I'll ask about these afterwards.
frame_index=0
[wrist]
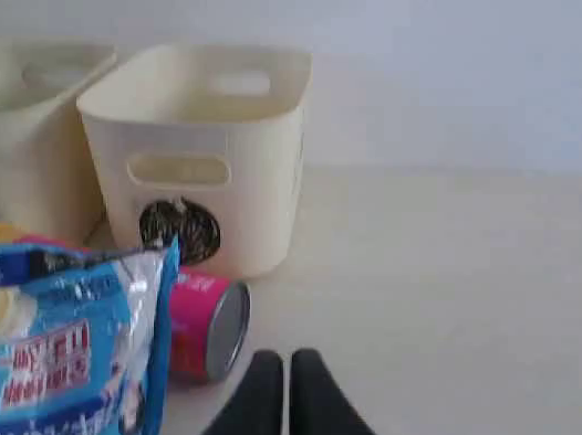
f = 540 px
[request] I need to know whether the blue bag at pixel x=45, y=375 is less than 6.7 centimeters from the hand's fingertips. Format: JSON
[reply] {"estimate": false}
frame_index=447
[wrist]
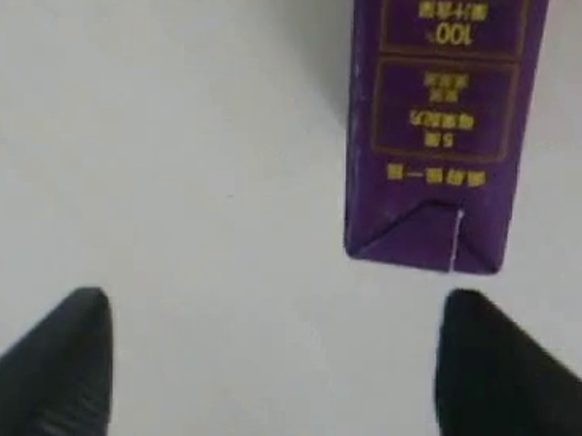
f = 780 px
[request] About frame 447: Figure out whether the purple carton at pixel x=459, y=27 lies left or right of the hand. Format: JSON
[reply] {"estimate": "right"}
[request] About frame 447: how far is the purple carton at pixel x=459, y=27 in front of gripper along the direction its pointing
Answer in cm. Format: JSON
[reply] {"estimate_cm": 3.5}
